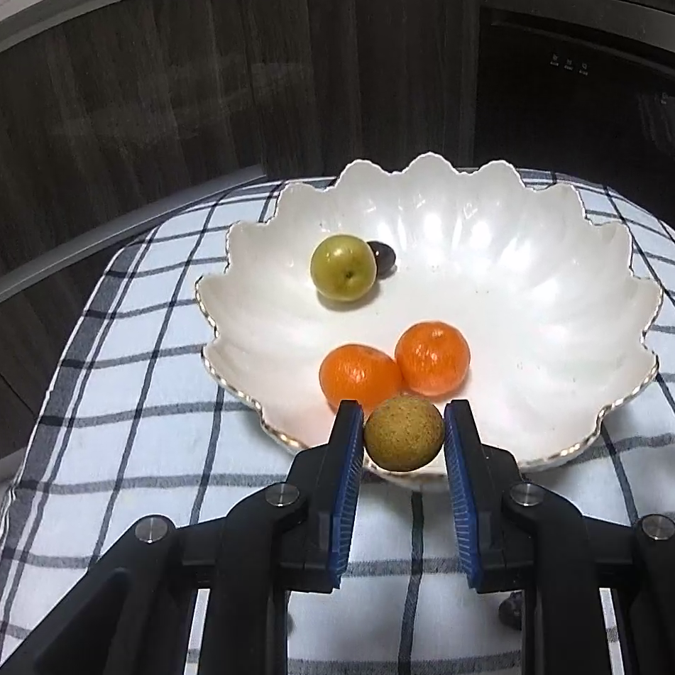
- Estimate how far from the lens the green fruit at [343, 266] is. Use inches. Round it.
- Roughly 12 inches.
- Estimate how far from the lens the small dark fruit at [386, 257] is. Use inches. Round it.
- Roughly 13 inches.
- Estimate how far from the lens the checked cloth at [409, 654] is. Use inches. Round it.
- Roughly 6 inches.
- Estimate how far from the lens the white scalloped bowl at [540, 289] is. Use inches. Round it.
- Roughly 13 inches.
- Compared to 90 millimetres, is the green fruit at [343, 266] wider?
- no
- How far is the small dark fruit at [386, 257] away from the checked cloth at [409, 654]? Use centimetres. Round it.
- Straight line: 27 centimetres.
